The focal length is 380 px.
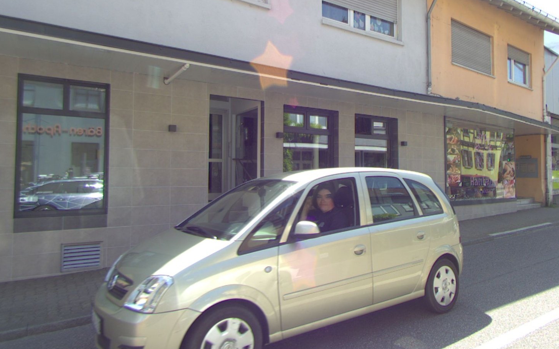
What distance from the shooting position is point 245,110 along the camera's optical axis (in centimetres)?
912

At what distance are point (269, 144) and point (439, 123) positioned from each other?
5.47 metres

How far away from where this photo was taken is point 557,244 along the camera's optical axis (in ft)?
24.7

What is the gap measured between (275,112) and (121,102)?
283 cm

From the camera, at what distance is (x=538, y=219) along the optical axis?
34.9ft

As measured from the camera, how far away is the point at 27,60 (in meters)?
5.59

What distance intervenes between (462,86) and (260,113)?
22.9 feet

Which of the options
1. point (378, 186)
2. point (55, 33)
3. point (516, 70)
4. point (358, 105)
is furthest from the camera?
point (516, 70)

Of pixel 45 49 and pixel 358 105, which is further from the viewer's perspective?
pixel 358 105

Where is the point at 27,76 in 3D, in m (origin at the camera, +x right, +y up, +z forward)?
(-3.70, 1.40, 5.72)

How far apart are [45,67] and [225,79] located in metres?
2.76

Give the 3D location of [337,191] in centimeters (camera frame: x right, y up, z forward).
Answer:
(60, -17, 383)

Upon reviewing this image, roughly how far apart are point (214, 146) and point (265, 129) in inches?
118

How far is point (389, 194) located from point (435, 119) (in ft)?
23.4

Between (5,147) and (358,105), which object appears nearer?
(5,147)

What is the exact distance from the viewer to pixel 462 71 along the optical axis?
36.3 feet

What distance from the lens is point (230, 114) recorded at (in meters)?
8.90

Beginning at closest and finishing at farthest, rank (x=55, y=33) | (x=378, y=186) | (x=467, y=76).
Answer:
(x=378, y=186) → (x=55, y=33) → (x=467, y=76)

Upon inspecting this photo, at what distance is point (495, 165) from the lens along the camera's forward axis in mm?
12777

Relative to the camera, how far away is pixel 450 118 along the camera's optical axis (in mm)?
11278

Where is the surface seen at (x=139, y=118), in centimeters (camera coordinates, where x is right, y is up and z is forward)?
(-230, 88, 631)

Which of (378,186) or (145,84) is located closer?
(378,186)

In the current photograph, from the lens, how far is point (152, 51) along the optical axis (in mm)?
5208
